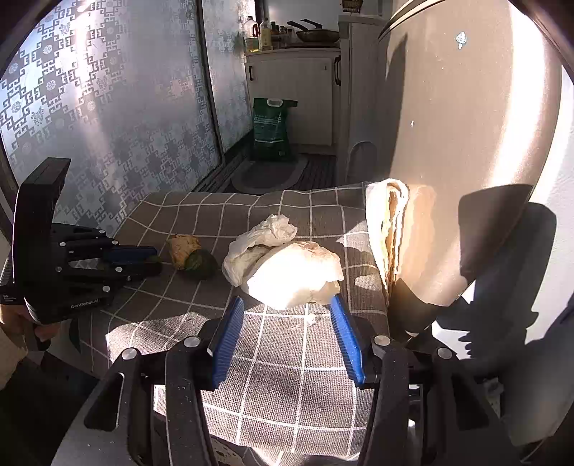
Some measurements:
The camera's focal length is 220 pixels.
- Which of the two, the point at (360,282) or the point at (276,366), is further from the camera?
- the point at (360,282)
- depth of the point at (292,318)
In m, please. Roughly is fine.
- 0.16 m
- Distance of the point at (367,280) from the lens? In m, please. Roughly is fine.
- 0.16 m
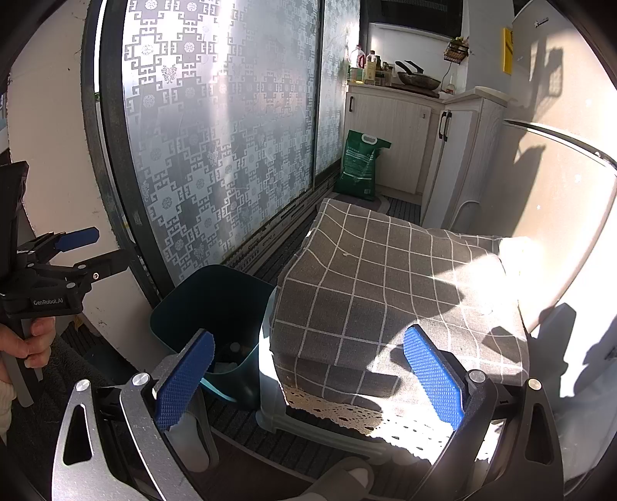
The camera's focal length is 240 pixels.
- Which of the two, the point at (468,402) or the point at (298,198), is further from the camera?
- the point at (298,198)
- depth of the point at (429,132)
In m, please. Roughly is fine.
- 1.13 m
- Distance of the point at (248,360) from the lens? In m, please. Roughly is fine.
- 0.34 m
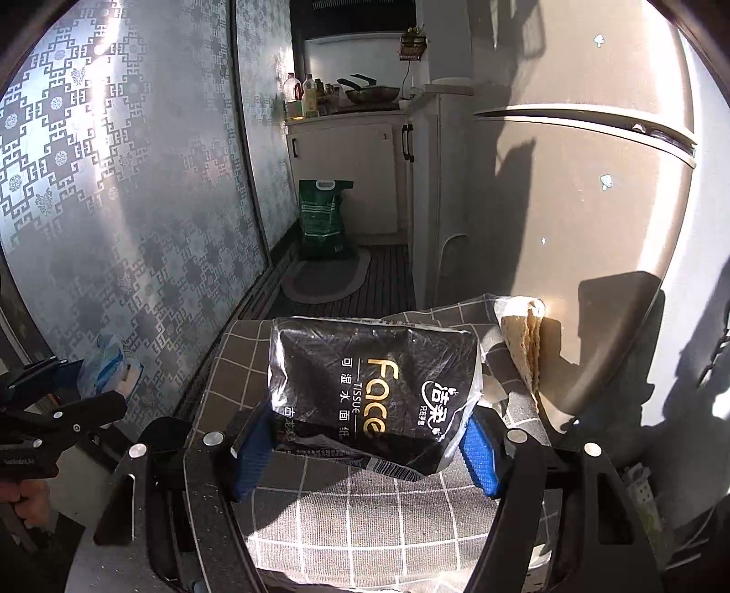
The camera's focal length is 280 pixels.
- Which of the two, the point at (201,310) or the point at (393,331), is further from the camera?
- the point at (201,310)
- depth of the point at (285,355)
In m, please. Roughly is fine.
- 0.10 m
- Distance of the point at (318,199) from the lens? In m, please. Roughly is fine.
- 1.33 m
